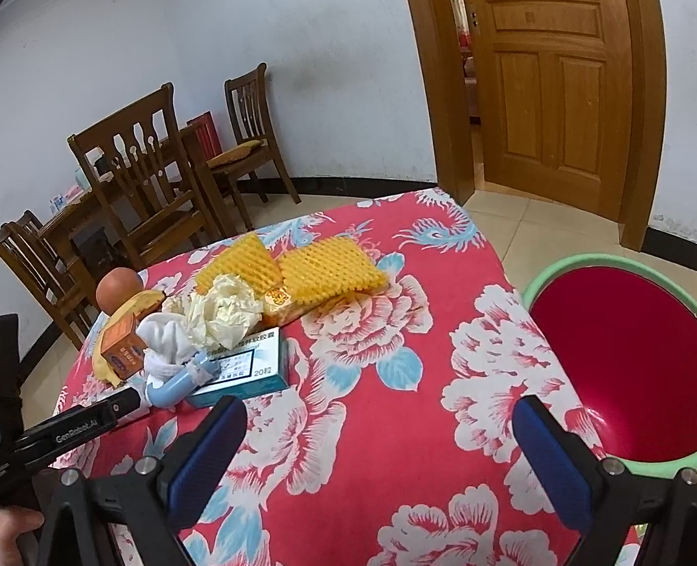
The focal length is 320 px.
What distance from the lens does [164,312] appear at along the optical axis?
0.266 m

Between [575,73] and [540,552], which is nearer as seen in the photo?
[540,552]

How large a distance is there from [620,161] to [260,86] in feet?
6.076

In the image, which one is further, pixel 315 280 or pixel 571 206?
pixel 571 206

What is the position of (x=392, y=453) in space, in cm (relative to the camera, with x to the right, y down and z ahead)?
(2.4, 10.1, 17.1)

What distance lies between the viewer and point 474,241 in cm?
31.5

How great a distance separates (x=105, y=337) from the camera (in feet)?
0.908

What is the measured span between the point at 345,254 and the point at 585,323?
29.1 cm

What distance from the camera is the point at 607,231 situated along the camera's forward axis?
1.076 metres

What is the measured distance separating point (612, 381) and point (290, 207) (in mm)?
1909

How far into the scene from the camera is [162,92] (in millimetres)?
831

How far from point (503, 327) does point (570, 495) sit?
17.8 centimetres

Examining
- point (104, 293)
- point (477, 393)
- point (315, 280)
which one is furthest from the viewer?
point (104, 293)

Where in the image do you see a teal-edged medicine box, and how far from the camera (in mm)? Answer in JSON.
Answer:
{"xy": [249, 367], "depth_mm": 227}

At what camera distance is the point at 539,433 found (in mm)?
77

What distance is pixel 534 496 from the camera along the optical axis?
0.124 m

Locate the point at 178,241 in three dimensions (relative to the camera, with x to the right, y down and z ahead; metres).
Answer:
(-0.666, -0.169, 1.125)

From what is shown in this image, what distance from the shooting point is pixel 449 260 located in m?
0.301
